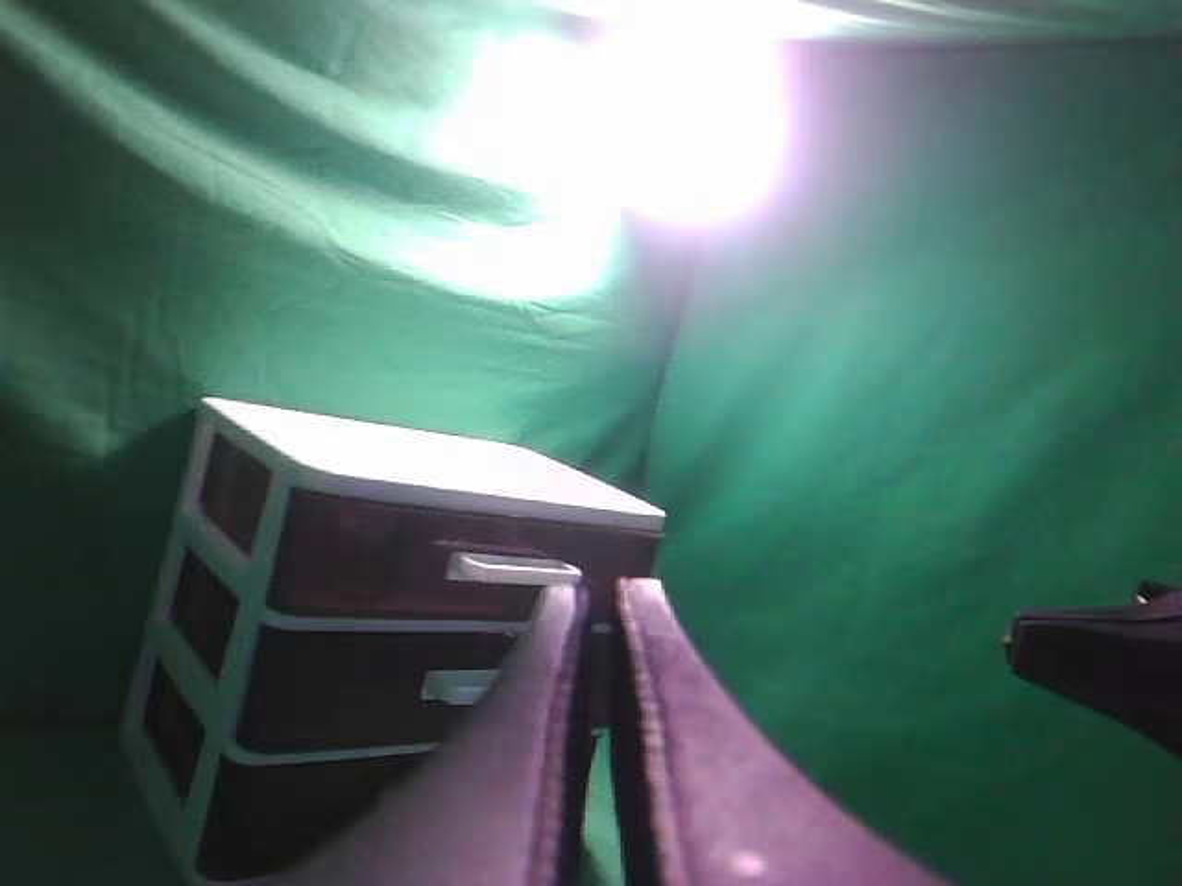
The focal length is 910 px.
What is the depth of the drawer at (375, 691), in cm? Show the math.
True size ≈ 8.5 cm
Opposite edges: (374, 746), (378, 633)
Size in pixels = √((378 − 374)² + (746 − 633)²) = 113 px
Distance = focal length × true size ÷ size in pixels = 910 × 8.5 ÷ 113 = 68.5 cm
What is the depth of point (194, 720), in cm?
65.1
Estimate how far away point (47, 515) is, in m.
0.698
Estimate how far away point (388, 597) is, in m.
0.640
